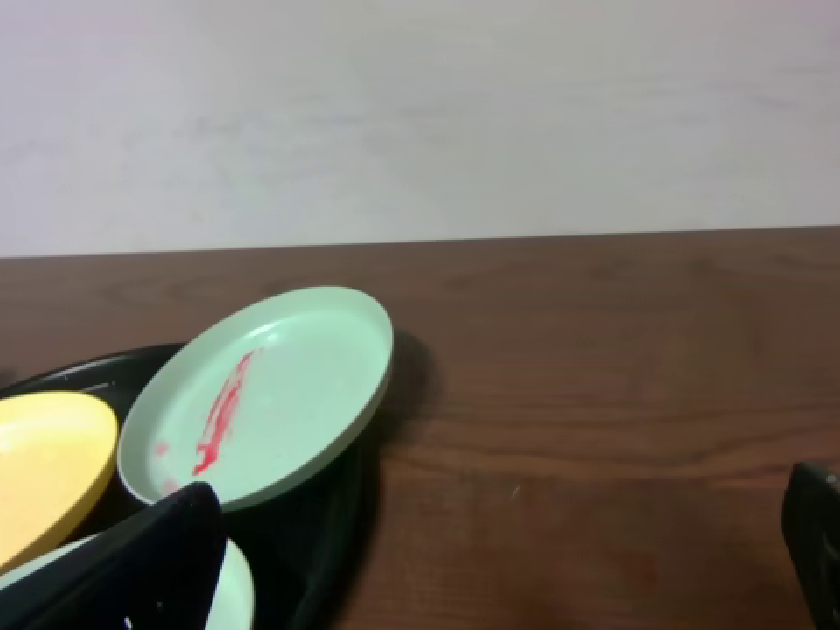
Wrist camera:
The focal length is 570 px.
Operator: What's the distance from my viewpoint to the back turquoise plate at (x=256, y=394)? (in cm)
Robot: 37.9
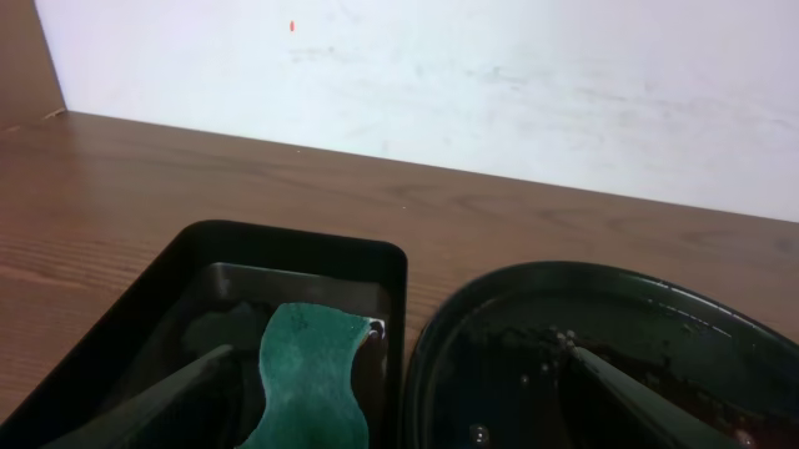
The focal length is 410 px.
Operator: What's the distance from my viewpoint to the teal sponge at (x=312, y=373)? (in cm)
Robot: 24.4
